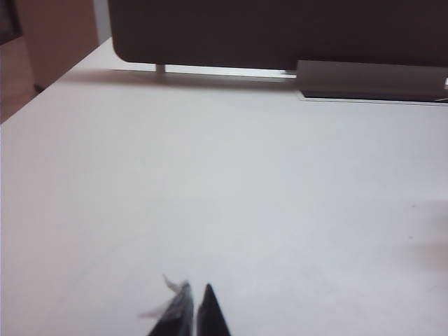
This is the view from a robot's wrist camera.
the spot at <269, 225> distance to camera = 33.0 cm
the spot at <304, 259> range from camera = 29.4 cm
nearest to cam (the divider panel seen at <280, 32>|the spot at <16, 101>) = the divider panel seen at <280, 32>
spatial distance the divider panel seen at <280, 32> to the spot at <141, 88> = 32.7 cm
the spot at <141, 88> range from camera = 66.3 cm
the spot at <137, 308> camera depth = 24.4 cm
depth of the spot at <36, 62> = 209.9 cm
